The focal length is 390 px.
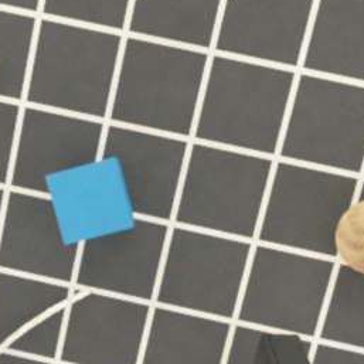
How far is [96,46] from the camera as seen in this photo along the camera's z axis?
0.235 m

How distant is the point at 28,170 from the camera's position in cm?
23.0

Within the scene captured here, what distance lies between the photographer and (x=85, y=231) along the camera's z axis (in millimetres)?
197

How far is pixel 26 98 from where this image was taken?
0.754ft

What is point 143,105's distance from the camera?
238 millimetres

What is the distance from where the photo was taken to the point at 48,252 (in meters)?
0.232

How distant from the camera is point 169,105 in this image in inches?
9.45
